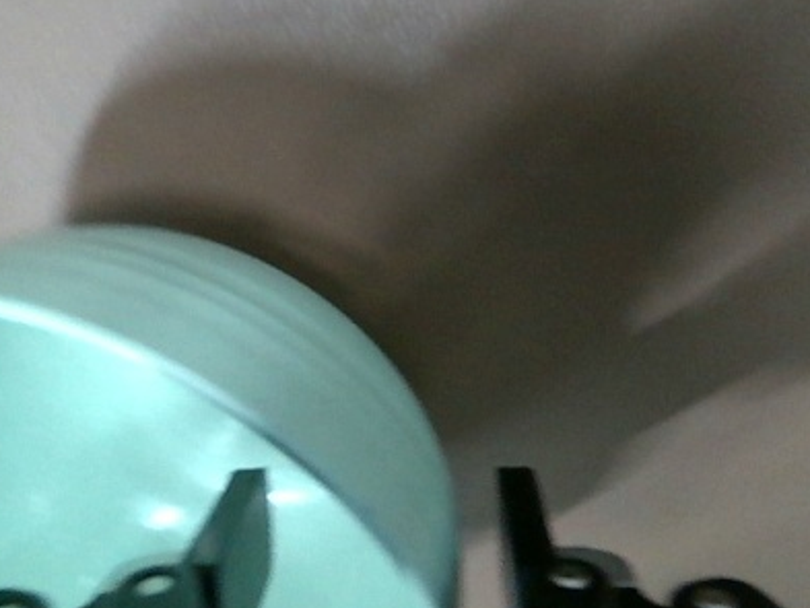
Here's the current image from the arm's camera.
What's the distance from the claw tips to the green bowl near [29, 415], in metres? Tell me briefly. Distance from the claw tips to the green bowl near [29, 415] is estimated at 0.085 m.
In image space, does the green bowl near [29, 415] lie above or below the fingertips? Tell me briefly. The green bowl near [29, 415] appears above the fingertips in the image.
